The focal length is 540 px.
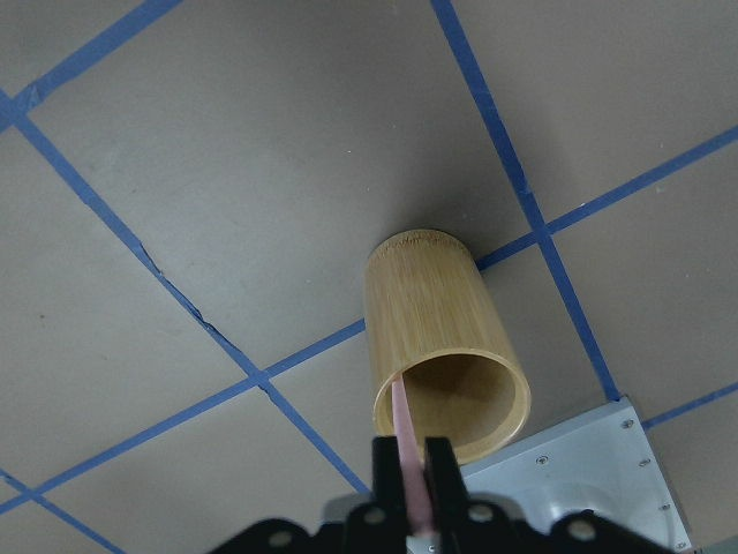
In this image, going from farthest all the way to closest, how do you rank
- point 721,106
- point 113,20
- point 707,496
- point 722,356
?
1. point 707,496
2. point 722,356
3. point 721,106
4. point 113,20

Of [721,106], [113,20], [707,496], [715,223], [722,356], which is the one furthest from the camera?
[707,496]

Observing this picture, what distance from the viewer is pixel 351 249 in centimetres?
36.2

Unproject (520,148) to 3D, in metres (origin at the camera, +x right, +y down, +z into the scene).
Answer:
(0.093, -0.080, 0.334)

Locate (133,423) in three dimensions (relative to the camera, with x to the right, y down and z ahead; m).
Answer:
(-0.191, 0.117, 0.430)

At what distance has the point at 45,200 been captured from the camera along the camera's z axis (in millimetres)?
329

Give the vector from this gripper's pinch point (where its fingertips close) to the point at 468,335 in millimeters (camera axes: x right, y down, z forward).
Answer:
(37, -29, 108)

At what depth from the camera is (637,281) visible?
0.39 meters

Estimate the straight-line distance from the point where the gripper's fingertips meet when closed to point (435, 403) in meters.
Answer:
0.16

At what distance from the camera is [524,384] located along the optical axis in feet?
0.89

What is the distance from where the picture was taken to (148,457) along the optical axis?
1.482ft

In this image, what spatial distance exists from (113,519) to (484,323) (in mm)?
414

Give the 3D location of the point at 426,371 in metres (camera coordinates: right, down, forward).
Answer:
(0.034, 0.059, 0.336)

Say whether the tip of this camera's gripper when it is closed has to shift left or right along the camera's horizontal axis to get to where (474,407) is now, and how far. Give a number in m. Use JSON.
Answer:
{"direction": "right", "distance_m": 0.047}

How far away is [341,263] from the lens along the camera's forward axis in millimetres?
367

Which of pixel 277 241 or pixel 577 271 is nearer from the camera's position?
pixel 277 241

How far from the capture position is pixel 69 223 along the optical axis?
13.30 inches

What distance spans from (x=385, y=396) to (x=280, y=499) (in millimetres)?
272

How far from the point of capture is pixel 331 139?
322 mm

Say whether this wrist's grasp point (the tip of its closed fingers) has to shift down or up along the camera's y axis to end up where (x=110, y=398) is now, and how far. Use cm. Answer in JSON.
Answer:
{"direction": "down", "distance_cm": 3.7}

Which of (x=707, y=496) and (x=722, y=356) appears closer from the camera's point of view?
(x=722, y=356)

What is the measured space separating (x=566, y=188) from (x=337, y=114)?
15.6cm

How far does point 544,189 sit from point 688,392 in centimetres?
24.9

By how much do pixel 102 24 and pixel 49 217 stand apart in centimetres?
12.5

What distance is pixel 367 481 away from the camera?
0.49 m

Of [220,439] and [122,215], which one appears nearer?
[122,215]

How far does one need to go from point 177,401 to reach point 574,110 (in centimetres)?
35.3
